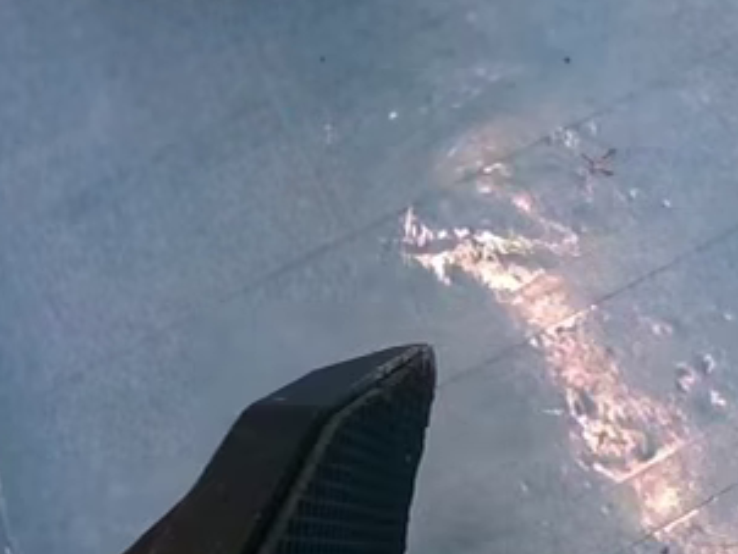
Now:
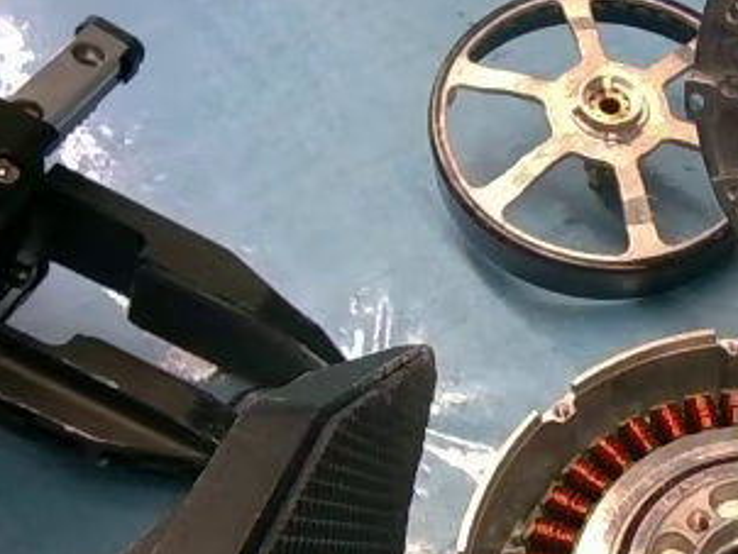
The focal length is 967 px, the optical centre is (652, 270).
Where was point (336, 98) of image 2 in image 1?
out of view
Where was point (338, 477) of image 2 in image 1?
on the gripper
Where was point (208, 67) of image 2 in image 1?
out of view
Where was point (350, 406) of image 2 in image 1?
on the gripper
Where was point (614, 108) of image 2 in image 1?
out of view
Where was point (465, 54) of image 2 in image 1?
out of view
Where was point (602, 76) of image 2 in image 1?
out of view
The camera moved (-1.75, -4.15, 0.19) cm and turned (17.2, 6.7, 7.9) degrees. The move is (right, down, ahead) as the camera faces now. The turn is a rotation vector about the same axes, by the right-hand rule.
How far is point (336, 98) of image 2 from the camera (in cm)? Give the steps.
Same point in image 1: out of view, so can't triangulate
Depth: about 28.5 cm
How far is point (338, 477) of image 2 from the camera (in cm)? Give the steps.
Same point in image 1: it moves with the camera, so can't triangulate
Depth: about 7.7 cm
